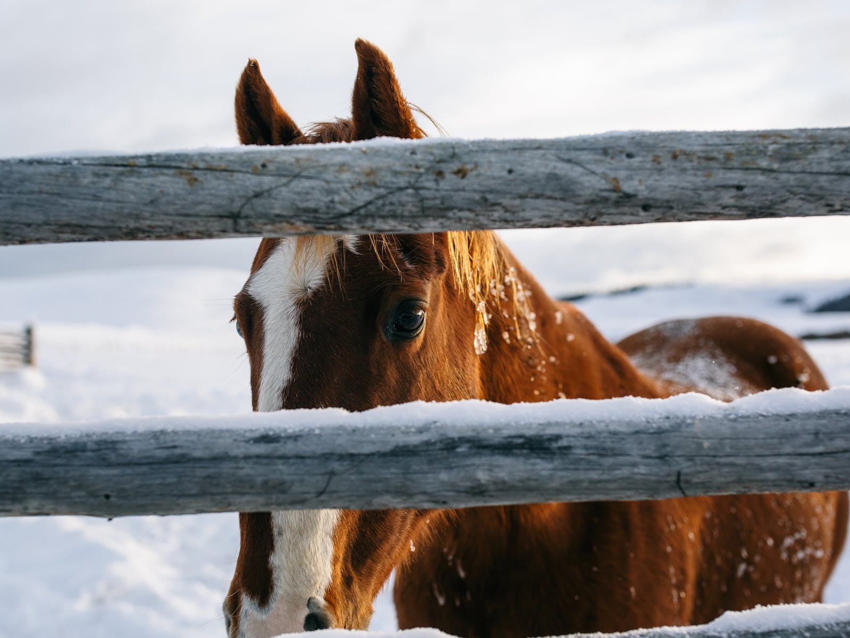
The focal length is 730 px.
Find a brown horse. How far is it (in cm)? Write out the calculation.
Position in the image: (509, 359)
Edge pixels: (250, 274), (815, 598)
Span in pixels = √((815 - 250)² + (598 - 274)²) = 651 px
True span ≈ 95.0 cm
Depth = focal length · true span / span in pixels = 730 · 95.0 / 651 = 106.5 cm
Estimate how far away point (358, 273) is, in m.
0.853
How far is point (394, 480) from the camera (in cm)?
65.0
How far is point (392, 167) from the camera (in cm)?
66.1
